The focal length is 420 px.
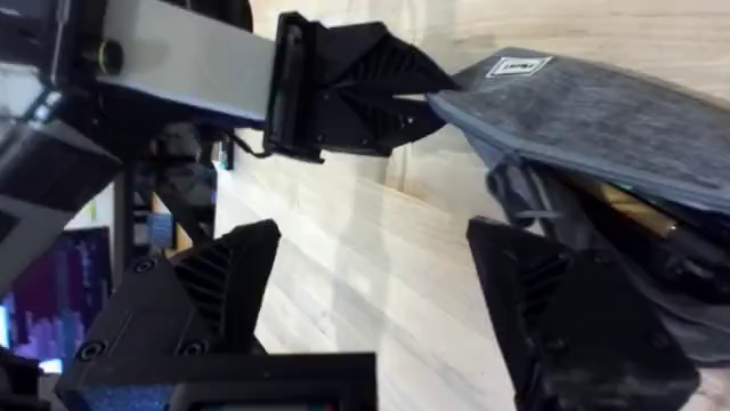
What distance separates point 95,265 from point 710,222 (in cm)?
201.9

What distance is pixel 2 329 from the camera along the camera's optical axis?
1468 mm

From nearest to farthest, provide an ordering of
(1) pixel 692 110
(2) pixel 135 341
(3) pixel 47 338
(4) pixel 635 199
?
1. (2) pixel 135 341
2. (1) pixel 692 110
3. (4) pixel 635 199
4. (3) pixel 47 338

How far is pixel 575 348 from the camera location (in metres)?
0.104

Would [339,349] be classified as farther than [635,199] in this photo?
Yes

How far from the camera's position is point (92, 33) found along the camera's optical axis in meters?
0.237

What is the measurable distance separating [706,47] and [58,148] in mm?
401

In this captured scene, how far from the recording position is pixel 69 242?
1.614 m

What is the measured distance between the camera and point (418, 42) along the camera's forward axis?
0.399 metres

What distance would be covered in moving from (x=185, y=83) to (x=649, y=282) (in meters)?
0.296

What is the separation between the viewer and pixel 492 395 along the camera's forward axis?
1.132 ft

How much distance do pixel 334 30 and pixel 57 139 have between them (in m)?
0.203

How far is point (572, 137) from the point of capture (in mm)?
203

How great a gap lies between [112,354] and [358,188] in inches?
15.19

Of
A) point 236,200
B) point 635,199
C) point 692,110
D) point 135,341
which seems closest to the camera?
point 135,341

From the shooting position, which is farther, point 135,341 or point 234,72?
point 234,72

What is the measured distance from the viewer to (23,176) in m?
0.281

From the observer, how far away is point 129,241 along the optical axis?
2032 millimetres

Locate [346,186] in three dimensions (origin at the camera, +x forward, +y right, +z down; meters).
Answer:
(0.508, -0.029, -0.016)

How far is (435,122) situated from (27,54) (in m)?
0.239

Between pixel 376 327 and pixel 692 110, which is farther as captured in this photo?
pixel 376 327

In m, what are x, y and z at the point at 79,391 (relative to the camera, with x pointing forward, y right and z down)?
(0.096, -0.067, 0.044)

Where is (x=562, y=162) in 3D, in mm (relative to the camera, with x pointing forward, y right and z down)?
(200, 92, -18)
